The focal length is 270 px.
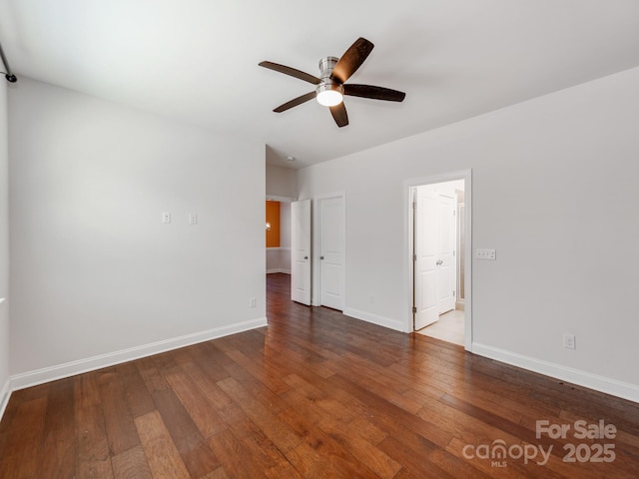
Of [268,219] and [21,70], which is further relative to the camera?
[268,219]

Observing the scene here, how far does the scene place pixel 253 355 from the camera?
3.04m

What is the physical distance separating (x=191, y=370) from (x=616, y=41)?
14.7ft

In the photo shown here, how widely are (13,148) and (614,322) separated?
216 inches

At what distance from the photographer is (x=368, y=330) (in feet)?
12.6

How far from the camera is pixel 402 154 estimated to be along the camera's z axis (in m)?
3.78

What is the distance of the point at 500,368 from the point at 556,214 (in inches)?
64.9

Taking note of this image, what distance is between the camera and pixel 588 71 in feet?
7.34

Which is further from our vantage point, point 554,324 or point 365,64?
point 554,324

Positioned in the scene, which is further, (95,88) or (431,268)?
(431,268)

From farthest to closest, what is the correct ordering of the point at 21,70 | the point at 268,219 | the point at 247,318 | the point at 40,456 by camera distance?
1. the point at 268,219
2. the point at 247,318
3. the point at 21,70
4. the point at 40,456

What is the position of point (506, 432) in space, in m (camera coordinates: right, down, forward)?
(1.31, 1.35, 1.86)

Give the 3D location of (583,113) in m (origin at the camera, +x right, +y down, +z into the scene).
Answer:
(2.41, -1.15, 2.43)

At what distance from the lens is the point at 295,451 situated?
5.56 feet

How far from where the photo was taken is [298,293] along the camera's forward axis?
552 centimetres

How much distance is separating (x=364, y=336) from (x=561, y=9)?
3.49 meters

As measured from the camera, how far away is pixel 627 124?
2.25 m

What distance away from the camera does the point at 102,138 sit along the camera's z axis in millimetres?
2770

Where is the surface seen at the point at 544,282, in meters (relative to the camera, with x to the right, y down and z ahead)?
(2.25, 0.43, 2.66)

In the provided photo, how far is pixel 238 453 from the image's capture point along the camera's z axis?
1.69 meters

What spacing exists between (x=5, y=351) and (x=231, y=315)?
2.05 m

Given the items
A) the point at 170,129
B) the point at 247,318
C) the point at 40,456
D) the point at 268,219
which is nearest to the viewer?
the point at 40,456

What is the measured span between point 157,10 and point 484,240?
11.5 feet
